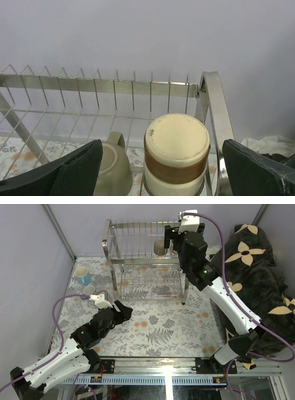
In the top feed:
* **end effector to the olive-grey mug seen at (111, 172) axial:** 1.9 centimeters
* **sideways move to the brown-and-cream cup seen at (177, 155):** Right 1.3 centimeters
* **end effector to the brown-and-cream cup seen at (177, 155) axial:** 2.0 centimeters
